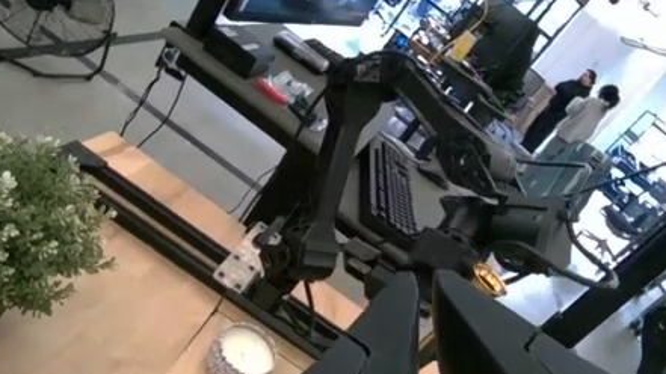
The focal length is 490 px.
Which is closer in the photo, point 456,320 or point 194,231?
point 456,320

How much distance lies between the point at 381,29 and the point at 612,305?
409.5 centimetres

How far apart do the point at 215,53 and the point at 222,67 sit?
32mm

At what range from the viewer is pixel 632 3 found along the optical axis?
4614 mm

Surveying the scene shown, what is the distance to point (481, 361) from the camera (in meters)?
0.069

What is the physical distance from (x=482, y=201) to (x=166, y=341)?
43.5 cm

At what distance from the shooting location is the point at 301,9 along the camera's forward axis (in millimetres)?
1126

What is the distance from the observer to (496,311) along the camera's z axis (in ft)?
0.261

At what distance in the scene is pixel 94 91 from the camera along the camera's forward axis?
2557 mm

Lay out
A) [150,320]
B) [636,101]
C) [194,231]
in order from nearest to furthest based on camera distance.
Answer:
1. [150,320]
2. [194,231]
3. [636,101]

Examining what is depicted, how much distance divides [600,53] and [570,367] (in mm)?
5544

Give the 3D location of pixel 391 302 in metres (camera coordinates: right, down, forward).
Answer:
(0.011, 0.021, 0.087)

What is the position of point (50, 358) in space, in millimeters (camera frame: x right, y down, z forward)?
(-303, 186, 545)

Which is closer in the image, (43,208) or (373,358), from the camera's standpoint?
(373,358)

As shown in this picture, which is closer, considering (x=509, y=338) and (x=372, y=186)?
(x=509, y=338)

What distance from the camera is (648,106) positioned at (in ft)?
15.308

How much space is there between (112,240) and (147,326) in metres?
0.152

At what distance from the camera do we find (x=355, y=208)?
108.2 centimetres

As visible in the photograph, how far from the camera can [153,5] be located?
3.762m

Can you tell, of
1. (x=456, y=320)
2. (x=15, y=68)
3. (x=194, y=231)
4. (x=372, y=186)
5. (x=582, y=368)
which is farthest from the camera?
(x=15, y=68)

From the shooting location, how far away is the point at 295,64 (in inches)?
51.28

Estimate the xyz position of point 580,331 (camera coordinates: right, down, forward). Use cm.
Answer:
(34.0, 19.8, 63.6)

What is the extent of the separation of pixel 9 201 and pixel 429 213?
925 mm
